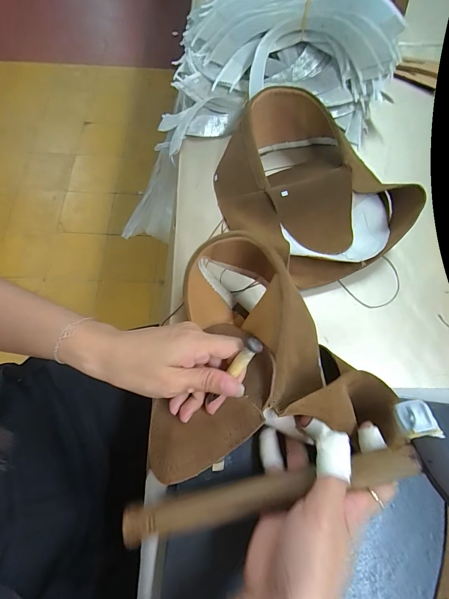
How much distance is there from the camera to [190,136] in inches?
18.05

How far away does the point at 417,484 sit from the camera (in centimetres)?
28.2

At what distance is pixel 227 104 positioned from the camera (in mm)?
457

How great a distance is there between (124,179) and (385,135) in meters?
1.095

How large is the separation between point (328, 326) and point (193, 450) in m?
0.197

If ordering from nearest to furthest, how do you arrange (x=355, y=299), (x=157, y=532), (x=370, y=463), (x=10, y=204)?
1. (x=370, y=463)
2. (x=157, y=532)
3. (x=355, y=299)
4. (x=10, y=204)

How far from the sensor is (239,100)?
1.501 feet

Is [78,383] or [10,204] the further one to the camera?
[10,204]

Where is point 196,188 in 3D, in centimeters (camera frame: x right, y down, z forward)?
(-3.8, -14.9, 42.7)

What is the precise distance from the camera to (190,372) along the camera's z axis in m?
0.256

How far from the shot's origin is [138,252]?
4.301ft

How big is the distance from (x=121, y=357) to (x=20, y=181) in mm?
1470

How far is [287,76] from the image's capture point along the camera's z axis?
1.499 feet

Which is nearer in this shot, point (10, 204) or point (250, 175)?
point (250, 175)

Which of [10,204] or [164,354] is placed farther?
[10,204]

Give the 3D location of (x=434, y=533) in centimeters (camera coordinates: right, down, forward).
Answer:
(17.8, 19.8, 26.9)

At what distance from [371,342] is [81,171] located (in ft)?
4.502

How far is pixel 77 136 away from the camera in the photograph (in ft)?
4.803

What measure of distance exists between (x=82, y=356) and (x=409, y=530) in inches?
12.24

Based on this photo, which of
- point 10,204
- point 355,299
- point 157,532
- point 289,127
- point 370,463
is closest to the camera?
point 370,463

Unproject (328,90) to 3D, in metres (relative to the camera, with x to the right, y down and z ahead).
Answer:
(0.145, -0.292, 0.445)

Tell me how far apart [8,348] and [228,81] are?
44.0 cm

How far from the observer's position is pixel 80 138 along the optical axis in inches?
57.74
